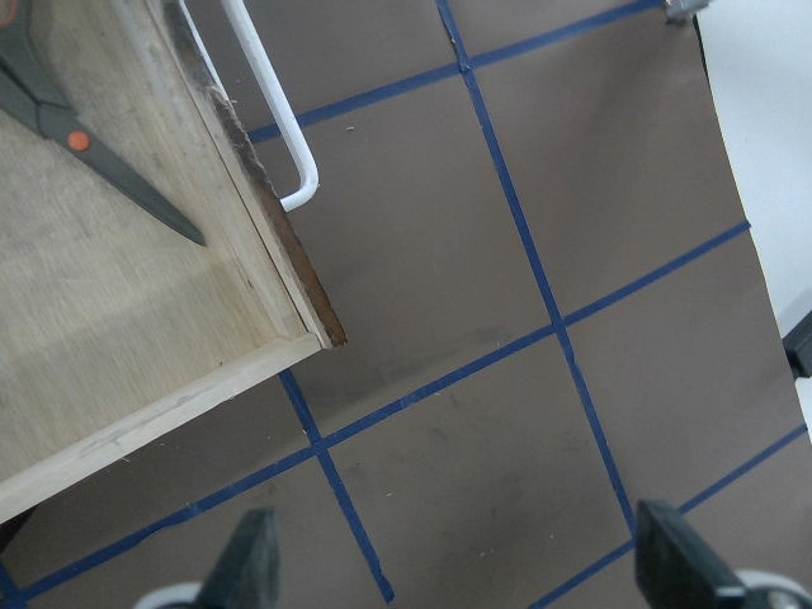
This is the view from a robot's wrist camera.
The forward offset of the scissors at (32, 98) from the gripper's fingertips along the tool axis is 5.8 in.
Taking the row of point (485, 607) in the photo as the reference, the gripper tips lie above it.
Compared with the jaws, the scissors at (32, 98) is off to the left.
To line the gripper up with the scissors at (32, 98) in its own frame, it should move 8.0 in to the left and 5.8 in up.
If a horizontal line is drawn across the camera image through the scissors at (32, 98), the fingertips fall below it.
